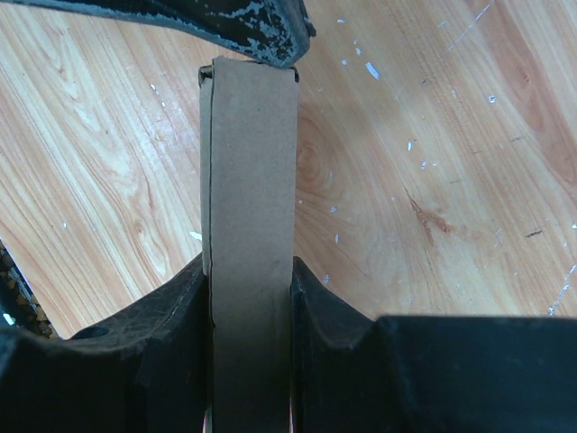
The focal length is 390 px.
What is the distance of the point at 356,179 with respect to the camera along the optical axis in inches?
7.28

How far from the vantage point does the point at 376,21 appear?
174 mm

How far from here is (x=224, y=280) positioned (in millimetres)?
102

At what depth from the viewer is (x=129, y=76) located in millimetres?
185

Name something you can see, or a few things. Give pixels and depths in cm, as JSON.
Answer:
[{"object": "box", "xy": [249, 180], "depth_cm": 10.0}]

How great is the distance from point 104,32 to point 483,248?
0.688 feet

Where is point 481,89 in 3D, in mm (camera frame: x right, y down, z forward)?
(86, -56, 176)

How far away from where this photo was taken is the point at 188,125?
186 millimetres

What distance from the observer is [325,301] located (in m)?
0.096

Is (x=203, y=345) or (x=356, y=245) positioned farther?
(x=356, y=245)

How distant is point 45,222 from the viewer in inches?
7.80

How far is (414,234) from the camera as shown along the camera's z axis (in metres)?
0.187

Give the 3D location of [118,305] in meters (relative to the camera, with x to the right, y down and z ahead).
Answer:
(-0.091, 0.048, 0.202)

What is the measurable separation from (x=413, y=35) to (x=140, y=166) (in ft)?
0.468

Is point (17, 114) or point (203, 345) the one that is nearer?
point (203, 345)

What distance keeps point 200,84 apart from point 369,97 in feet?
0.330

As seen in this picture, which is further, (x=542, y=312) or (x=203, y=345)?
(x=542, y=312)
